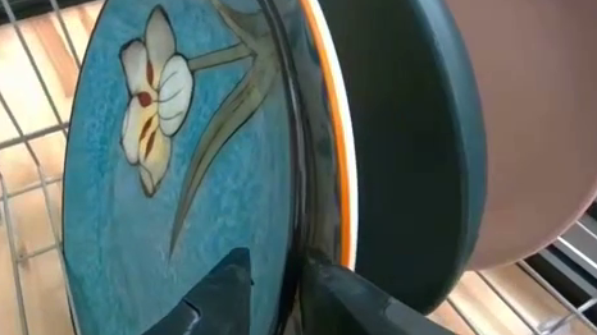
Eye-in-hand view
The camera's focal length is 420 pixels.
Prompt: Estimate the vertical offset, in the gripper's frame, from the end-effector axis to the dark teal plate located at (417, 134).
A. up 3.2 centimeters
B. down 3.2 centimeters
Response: A

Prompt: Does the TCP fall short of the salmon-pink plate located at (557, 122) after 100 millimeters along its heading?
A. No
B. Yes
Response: A

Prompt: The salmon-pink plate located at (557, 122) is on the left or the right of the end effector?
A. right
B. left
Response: A

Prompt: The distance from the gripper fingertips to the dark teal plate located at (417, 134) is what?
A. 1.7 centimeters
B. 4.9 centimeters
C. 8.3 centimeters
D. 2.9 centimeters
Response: B

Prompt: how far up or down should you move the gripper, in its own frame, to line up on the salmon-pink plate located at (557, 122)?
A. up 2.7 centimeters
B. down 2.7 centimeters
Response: A

